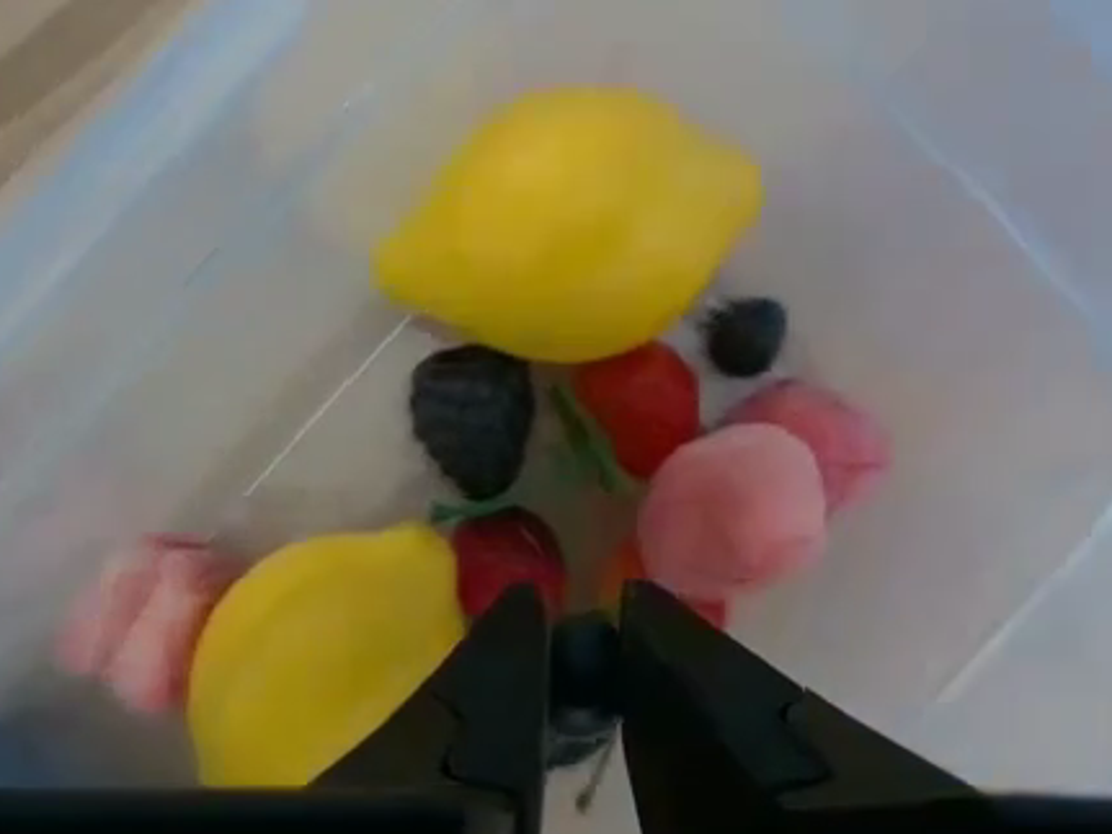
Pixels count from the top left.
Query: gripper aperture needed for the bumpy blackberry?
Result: approx. 0.8 inches
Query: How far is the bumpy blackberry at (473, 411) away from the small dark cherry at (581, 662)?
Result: approx. 2.4 inches
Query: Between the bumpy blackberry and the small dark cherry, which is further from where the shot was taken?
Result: the bumpy blackberry
